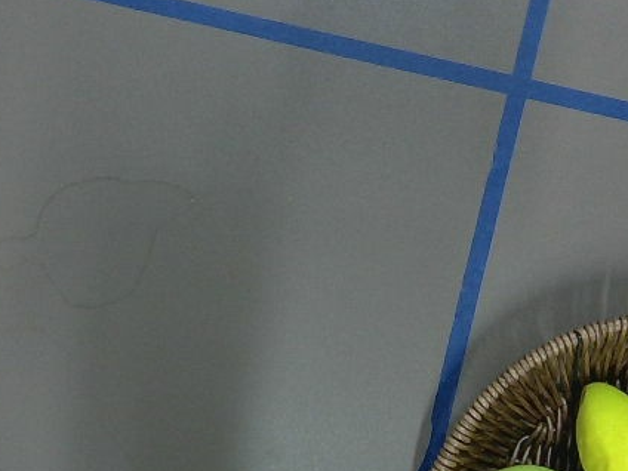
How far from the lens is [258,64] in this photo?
361 millimetres

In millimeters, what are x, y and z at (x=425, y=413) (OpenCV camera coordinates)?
(59, 95, 358)

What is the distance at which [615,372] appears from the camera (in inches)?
13.50

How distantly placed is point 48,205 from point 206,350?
4.43 inches

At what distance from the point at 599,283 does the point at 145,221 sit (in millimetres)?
241

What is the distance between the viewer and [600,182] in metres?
0.36

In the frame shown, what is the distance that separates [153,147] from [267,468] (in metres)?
0.18

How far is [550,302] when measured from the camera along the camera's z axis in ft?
1.18

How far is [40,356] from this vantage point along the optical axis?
1.172ft

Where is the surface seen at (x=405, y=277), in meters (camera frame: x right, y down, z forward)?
(0.048, 0.022, 0.359)

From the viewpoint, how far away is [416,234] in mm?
360

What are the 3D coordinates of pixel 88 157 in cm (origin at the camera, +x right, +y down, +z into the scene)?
(-11.8, -4.0, 35.9)

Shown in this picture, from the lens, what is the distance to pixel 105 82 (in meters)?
0.36

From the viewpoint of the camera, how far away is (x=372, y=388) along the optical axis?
1.174ft

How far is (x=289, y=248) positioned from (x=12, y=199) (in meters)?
0.15

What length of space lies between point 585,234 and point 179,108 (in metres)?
0.22

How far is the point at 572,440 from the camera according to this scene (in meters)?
0.35

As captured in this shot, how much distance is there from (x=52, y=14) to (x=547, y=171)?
27.0 cm
